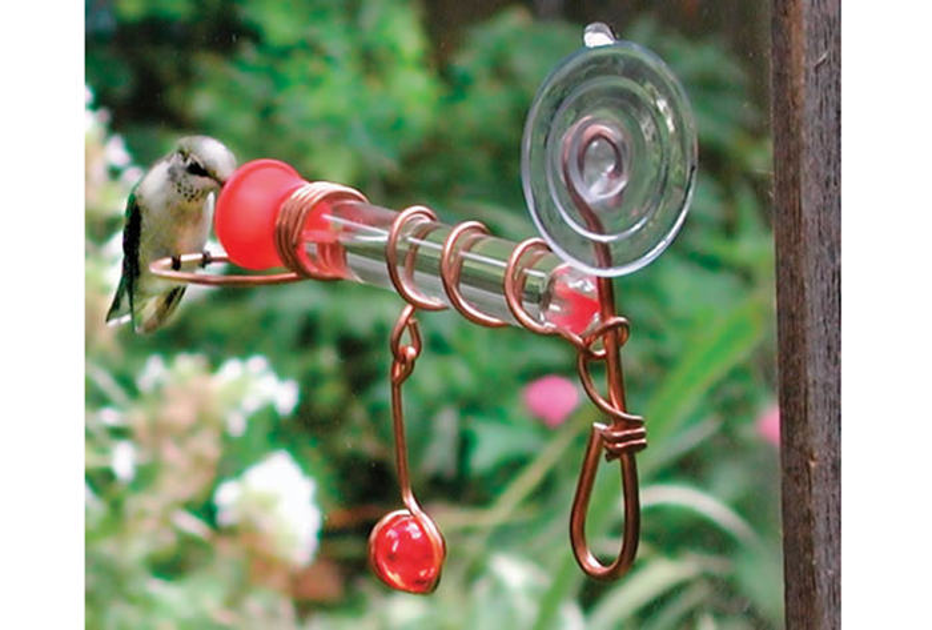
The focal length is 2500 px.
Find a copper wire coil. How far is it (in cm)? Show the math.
Location: (297, 224)
Edges: (290, 268), (324, 181)
Size in pixels = √((324 − 290)² + (268 − 181)²) = 93 px
Actual size ≈ 2.7 cm
Distance = focal length × actual size ÷ size in pixels = 2500 × 2.7 ÷ 93 = 72.6 cm
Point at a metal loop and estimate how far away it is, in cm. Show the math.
Location: (583, 510)
Edges: (603, 425), (606, 581)
Size in pixels = √((606 − 603)² + (581 − 425)²) = 156 px
Actual size ≈ 4.1 cm
Distance = focal length × actual size ÷ size in pixels = 2500 × 4.1 ÷ 156 = 65.7 cm
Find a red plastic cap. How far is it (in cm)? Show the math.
Location: (253, 212)
Edges: (238, 265), (268, 160)
Size in pixels = √((268 − 238)² + (265 − 160)²) = 109 px
Actual size ≈ 3.3 cm
Distance = focal length × actual size ÷ size in pixels = 2500 × 3.3 ÷ 109 = 75.7 cm
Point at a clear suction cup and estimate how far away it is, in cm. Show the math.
Location: (609, 157)
Edges: (606, 275), (609, 29)
Size in pixels = √((609 − 606)² + (275 − 29)²) = 246 px
Actual size ≈ 6.3 cm
Distance = focal length × actual size ÷ size in pixels = 2500 × 6.3 ÷ 246 = 64.0 cm
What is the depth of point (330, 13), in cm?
80.3
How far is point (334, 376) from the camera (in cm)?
80.6
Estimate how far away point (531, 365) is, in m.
0.76
